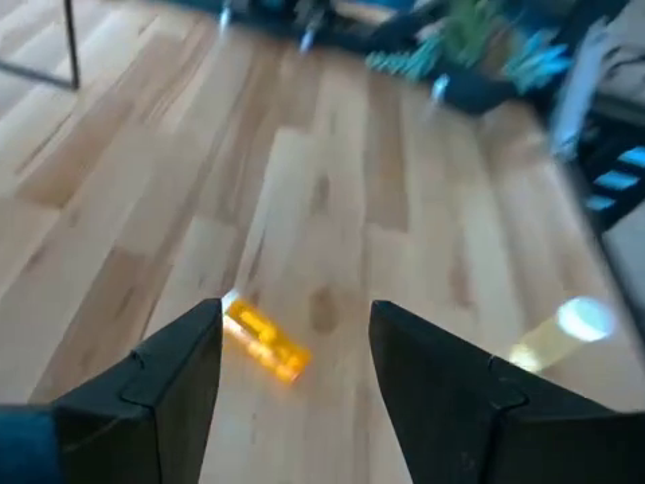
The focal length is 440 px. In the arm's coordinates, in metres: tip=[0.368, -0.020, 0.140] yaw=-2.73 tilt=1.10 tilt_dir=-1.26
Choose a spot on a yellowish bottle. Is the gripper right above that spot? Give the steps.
Yellowish bottle: pixel (579, 324)
Where the gripper would land: (225, 483)
Error right in the picture ≈ 0.201 m
Error up in the picture ≈ 0.080 m
Picture right, in the arm's axes = (cos(yaw), sin(yaw)) = (cos(-2.73), sin(-2.73)) = (-0.916, -0.400)
Picture up, in the arm's axes = (-sin(yaw), cos(yaw)) = (0.400, -0.916)
Move = error right × picture right + error up × picture up = 0.201 × (-0.916, -0.400) + 0.080 × (0.400, -0.916) = (-0.152, -0.154) m
Goal = tip + move = (0.368, -0.020) + (-0.152, -0.154) = (0.216, -0.174) m
Distance to move = √((-0.152)² + (-0.154)²) = 0.216 m
Lined up (within 0.02 m)? 0.216 ≥ 0.02, so no
